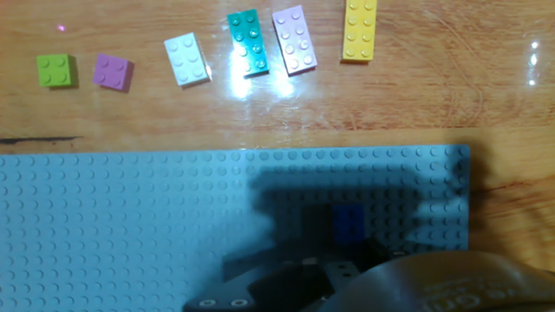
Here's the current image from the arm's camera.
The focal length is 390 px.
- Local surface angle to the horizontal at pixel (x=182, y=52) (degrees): 5 degrees
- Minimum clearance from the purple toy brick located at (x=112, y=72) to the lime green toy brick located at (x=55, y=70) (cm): 1.1 cm
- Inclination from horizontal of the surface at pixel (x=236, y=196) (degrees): 1 degree
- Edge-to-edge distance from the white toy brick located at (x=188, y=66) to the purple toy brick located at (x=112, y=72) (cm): 2.1 cm
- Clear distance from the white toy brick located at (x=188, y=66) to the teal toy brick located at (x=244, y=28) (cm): 1.7 cm
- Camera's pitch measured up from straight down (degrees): 4 degrees
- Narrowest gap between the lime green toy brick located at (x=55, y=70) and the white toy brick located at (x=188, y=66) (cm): 4.9 cm
